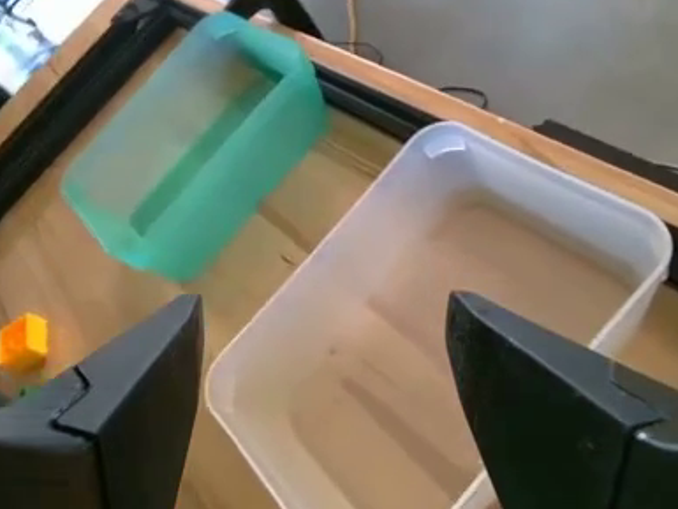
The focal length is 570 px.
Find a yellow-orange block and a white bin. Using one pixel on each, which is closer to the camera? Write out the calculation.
Yellow-orange block: pixel (22, 347), depth ≈ 43.2 cm
White bin: pixel (333, 404), depth ≈ 31.5 cm
Depths: 31.5 < 43.2
Closer to the camera: white bin
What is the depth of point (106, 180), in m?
0.46
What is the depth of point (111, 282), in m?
0.45
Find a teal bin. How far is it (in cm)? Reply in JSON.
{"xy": [217, 110], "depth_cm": 48.7}
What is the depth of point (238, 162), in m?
0.38
